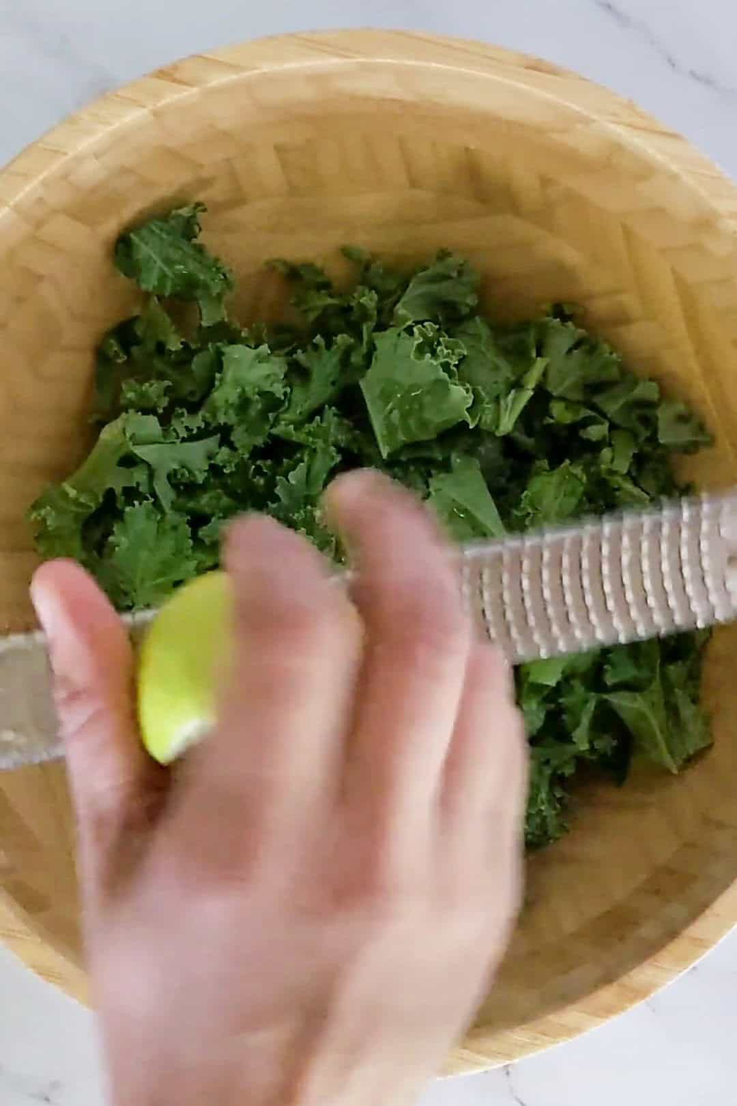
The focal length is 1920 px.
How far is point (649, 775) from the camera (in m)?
0.718
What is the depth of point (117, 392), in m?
0.720
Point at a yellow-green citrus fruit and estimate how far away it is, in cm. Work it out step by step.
Pixel: (185, 665)
Endpoints: (160, 762), (209, 572)
Span in pixels = √((209 - 160)² + (762 - 572)²) = 196 px
Physical span ≈ 5.2 cm
Depth = focal length · physical span / span in pixels = 1920 · 5.2 / 196 = 50.9 cm
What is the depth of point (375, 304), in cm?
71.0
